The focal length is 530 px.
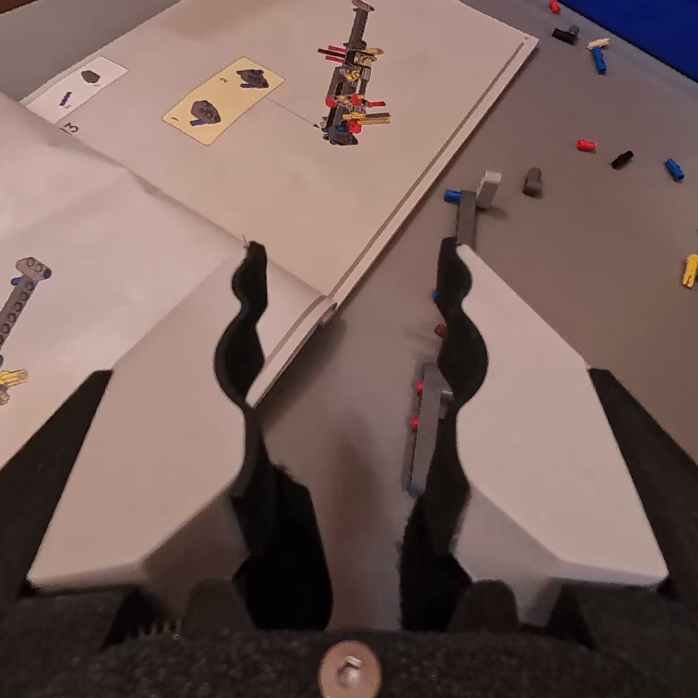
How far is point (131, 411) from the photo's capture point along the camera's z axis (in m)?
0.086

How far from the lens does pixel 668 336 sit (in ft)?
0.843

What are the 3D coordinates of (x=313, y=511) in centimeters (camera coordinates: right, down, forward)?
(-1.2, 5.9, 20.0)

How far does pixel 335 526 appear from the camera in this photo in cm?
19.8

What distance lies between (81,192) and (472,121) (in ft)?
0.699

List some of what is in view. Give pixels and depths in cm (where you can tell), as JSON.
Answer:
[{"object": "open instruction booklet", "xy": [139, 199], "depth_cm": 23.0}, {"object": "grey beam", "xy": [428, 424]}]

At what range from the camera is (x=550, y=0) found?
1.232 feet

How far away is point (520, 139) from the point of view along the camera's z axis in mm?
304

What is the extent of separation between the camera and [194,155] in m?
0.257

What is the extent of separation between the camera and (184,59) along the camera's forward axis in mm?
286

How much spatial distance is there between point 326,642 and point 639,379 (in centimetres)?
23.5

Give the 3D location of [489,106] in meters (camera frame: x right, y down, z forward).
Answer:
(0.086, -0.149, 0.307)

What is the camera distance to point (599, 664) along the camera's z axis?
53 mm
